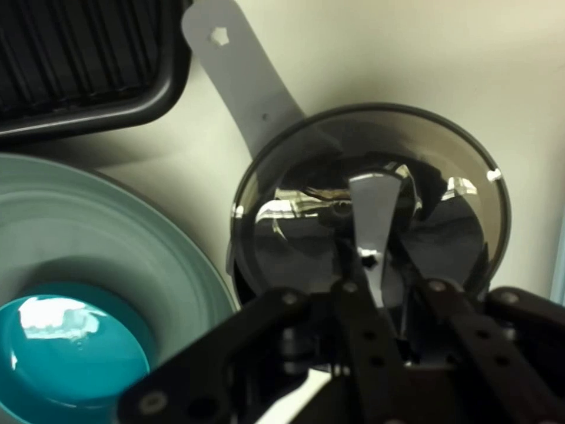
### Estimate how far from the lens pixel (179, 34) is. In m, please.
That's 0.202 m.

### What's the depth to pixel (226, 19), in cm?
Its depth is about 15.3 cm.

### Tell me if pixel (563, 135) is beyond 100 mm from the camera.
Yes

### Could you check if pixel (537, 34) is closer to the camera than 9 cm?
No

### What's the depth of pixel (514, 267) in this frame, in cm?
Close to 28.4 cm.

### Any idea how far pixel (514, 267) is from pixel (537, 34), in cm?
About 14.4 cm, straight-line.

